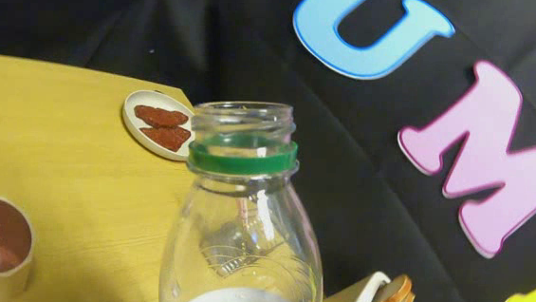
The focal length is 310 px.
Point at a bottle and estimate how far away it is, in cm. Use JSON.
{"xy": [241, 275], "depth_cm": 8.9}
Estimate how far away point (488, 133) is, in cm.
46.2
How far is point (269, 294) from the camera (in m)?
0.090
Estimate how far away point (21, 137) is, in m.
0.389
